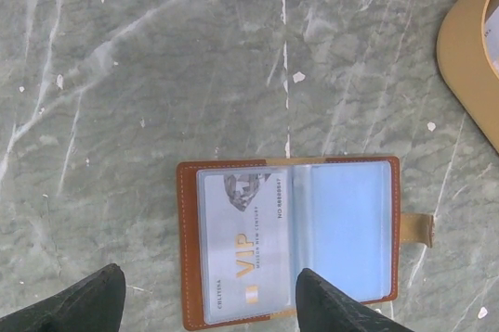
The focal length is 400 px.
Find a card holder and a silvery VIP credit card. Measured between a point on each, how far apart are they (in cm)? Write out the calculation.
Card holder: at (282, 215), depth ≈ 25.4 cm
Silvery VIP credit card: at (244, 194), depth ≈ 24.6 cm
Difference across the image ≈ 2.8 cm
Depth difference = 25.4 − 24.6 = 0.8 cm
Total distance = √(difference across the image² + depth difference²) = √(2.8² + 0.8²) = 2.9 cm
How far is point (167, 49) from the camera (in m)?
0.234
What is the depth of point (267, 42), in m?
0.251
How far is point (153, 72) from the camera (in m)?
0.233
